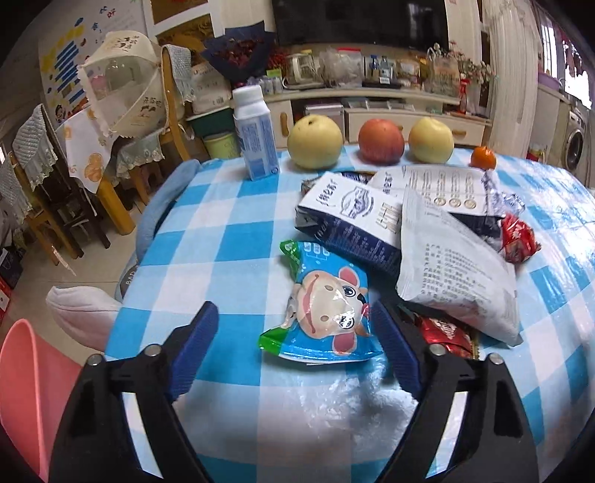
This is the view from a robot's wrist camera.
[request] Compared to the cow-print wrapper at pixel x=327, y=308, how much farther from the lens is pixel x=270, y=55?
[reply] 0.888 m
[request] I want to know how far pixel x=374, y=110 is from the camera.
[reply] 1.096 m
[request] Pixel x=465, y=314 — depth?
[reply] 0.109 m
